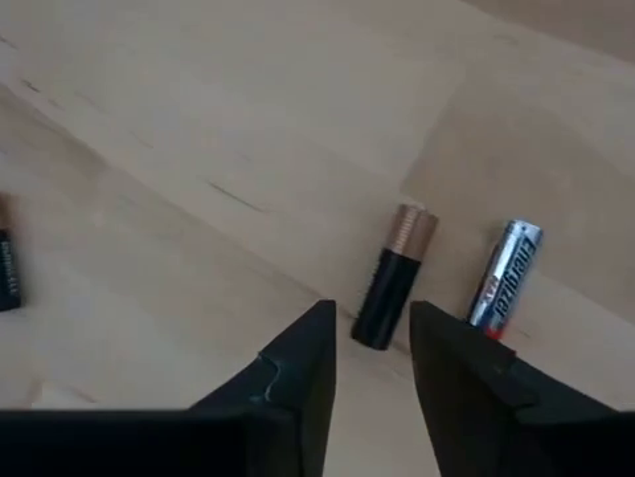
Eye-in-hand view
The TCP must translate sideways to align with the silvery battery, by 4.6 cm right.
As far as I can tell, the silvery battery is 13.3 cm from the camera.
